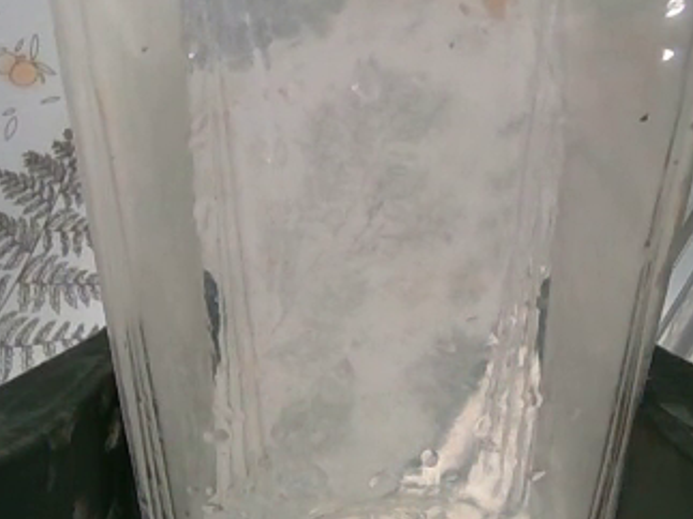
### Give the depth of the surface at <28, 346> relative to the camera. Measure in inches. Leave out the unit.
12.3

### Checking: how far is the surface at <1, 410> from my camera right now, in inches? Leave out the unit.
3.5

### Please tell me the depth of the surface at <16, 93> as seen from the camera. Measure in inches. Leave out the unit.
12.5

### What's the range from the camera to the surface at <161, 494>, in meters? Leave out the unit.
0.108

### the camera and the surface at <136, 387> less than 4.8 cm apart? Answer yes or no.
no

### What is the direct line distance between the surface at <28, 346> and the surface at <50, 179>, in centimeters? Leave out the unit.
6.2

